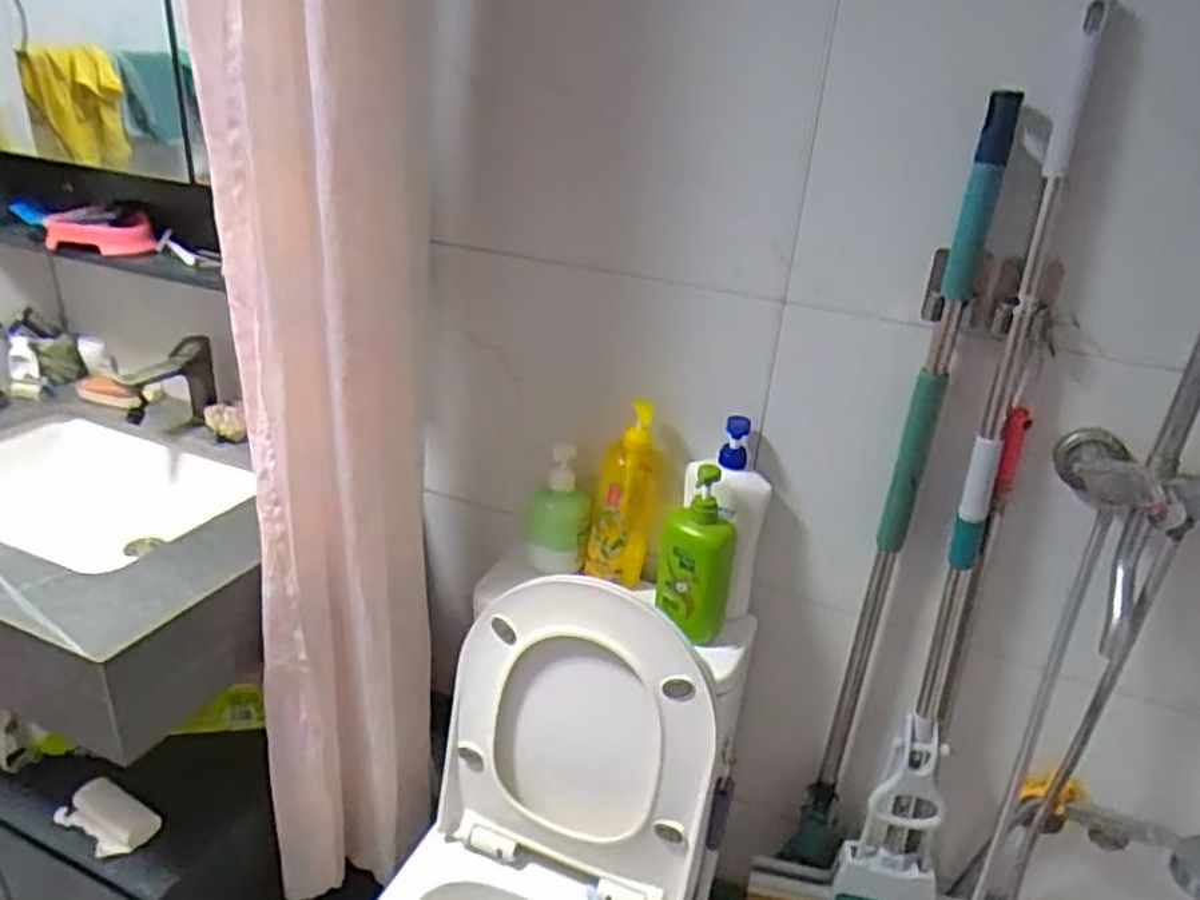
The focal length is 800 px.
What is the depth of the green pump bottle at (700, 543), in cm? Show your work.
Edge pixels: (715, 463), (689, 640)
Actual span ≈ 22.6 cm
Apparent span = √((715 - 689)² + (640 - 463)²) = 179 px
Distance = focal length × actual span / apparent span = 800 × 22.6 / 179 = 101.0 cm
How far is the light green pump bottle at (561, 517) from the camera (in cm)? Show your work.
Edge pixels: (571, 445), (544, 574)
Actual span ≈ 18.4 cm
Apparent span = √((571 - 544)² + (574 - 445)²) = 132 px
Distance = focal length × actual span / apparent span = 800 × 18.4 / 132 = 111.5 cm
